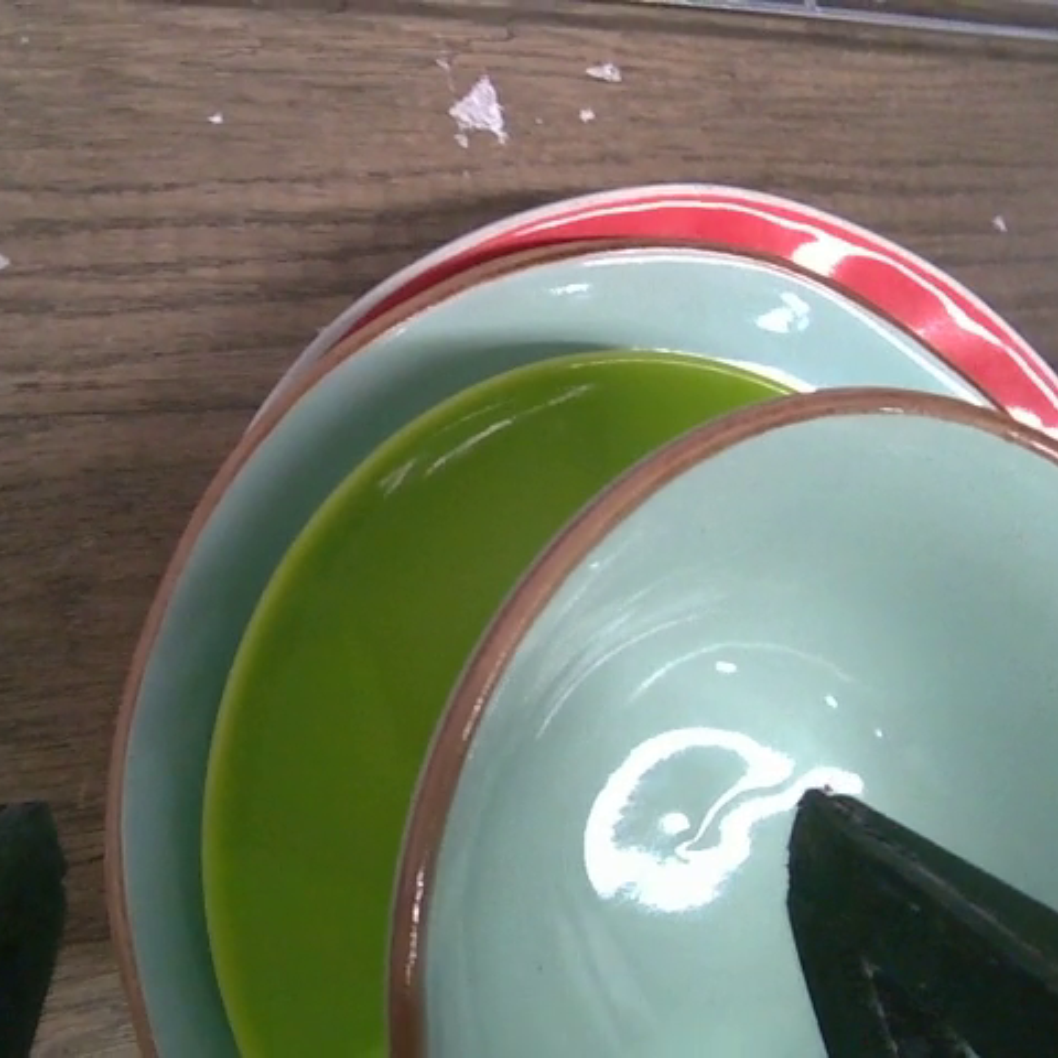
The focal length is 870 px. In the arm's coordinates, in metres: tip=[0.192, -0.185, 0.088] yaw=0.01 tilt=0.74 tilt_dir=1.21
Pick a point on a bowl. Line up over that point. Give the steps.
Bowl: at (373, 611)
Going straight down, the gripper lands at: (356, 828)
Error right in the image: about 0.002 m
Error up in the image: about 0.031 m
Image right, in the arm's axes = (cos(yaw), sin(yaw)) = (cos(0.01), sin(0.01)) = (1.000, 0.010)
Image up, in the arm's axes = (-sin(yaw), cos(yaw)) = (-0.010, 1.000)
Move = error right * image right + error up * image up = 0.002 * (1.000, 0.010) + 0.031 * (-0.010, 1.000) = (0.002, 0.031) m
Target = tip + move = (0.192, -0.185) + (0.002, 0.031) = (0.194, -0.154) m
Distance to move = sqrt(0.002^2 + 0.031^2) = 0.031 m
Already lined up (within 0.02 m)? 0.031 >= 0.02, so no
